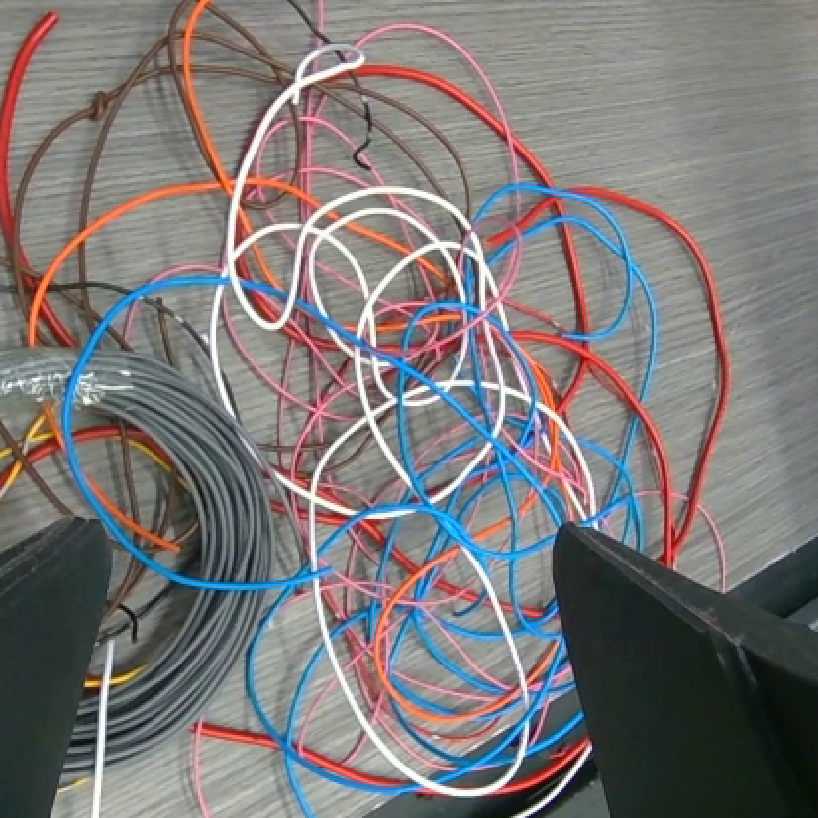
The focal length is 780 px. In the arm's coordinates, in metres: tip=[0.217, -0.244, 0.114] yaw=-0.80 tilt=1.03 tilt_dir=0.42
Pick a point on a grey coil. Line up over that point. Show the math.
Grey coil: pixel (139, 391)
Going straight down, the gripper lands at: (175, 521)
Offset right in the image ≈ -0.015 m
Offset up in the image ≈ 0.037 m
Image right, in the arm's axes = (cos(yaw), sin(yaw)) = (cos(-0.80), sin(-0.80)) = (0.697, -0.717)
Image up, in the arm's axes = (-sin(yaw), cos(yaw)) = (0.717, 0.697)
Move = offset right × image right + offset up × image up = -0.015 × (0.697, -0.717) + 0.037 × (0.717, 0.697) = (0.016, 0.037) m
Target = tip + move = (0.217, -0.244) + (0.016, 0.037) = (0.233, -0.207) m
Distance to move = √(0.016² + 0.037²) = 0.040 m
Already lined up (within 0.02 m)? 0.040 ≥ 0.02, so no
